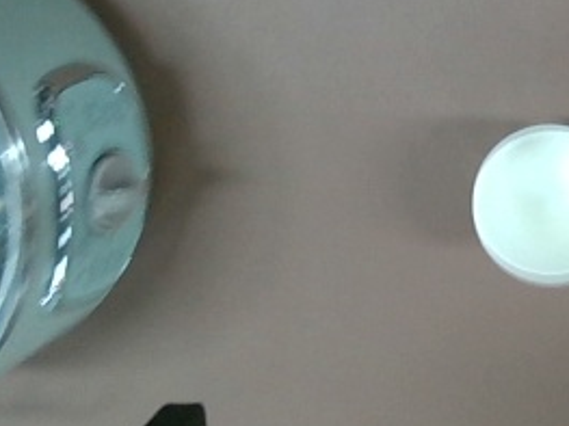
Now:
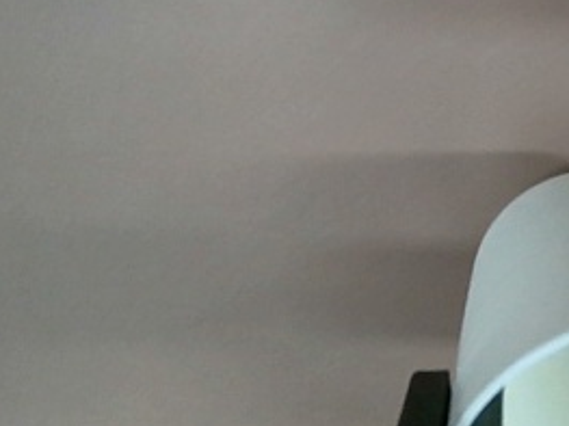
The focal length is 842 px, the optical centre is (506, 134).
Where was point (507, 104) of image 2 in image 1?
[542, 77]
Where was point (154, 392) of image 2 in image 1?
[375, 214]
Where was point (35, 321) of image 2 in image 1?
[324, 177]
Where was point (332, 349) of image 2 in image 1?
[460, 193]
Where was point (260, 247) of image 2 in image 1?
[430, 142]
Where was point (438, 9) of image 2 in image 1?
[513, 36]
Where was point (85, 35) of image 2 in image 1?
[362, 45]
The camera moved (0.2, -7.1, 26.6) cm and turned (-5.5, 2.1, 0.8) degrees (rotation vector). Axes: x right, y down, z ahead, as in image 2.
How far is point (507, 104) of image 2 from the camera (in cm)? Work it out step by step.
Same point in image 1: (542, 77)
Lens distortion: small
Without the rotation = (542, 77) rotated by (5.5, -2.1, -0.8) degrees = (510, -5)
Parallax in y = -5 - 104 = -109 px
Pixels from centre = -5 - 134 = -139 px
Depth = (focal length * move down - pixels from centre * move ahead) / parallax = (842 * (-7.1) - (-139) * 26.6) / (-109) = (-5978.2 - (-3697.4)) / (-109) = -2280.8 / (-109) = 20.9 cm
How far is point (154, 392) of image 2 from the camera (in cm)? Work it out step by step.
Same point in image 1: (375, 214)
Lens distortion: small
Without the rotation = (375, 214) rotated by (5.5, -2.1, -0.8) degrees = (344, 135)
Parallax in y = 135 - 392 = -257 px
Pixels from centre = 135 - 134 = 1 px
Depth = (focal length * move down - pixels from centre * move ahead) / parallax = (842 * (-7.1) - 1 * 26.6) / (-257) = (-5978.2 - 26.6) / (-257) = -6004.8 / (-257) = 23.4 cm
